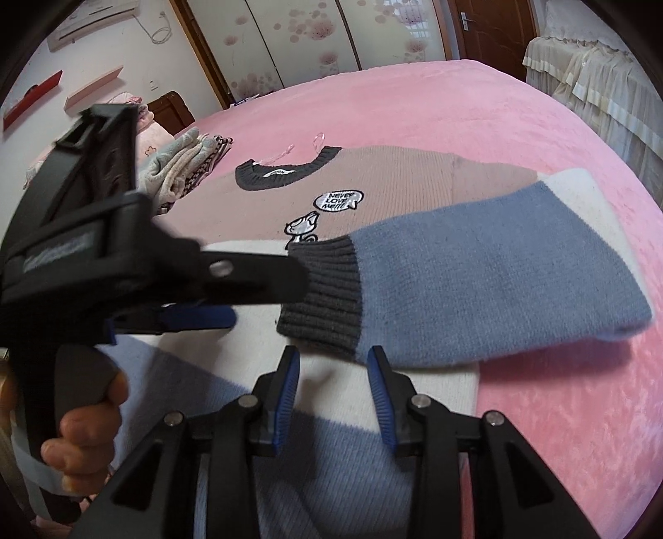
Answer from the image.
Judging by eye, the spot at (x=501, y=273) is 12 centimeters from the camera.
In camera coordinates, the spot at (x=421, y=217) has a depth of 17 centimeters.
Along the camera's viewing axis, the spot at (x=185, y=254) is 7 centimeters out.
In this photo, of the spot at (x=258, y=277) and the spot at (x=317, y=322), the one closer to the camera is the spot at (x=258, y=277).
The spot at (x=176, y=405) lies at a distance from the spot at (x=317, y=322) of about 13 centimeters.
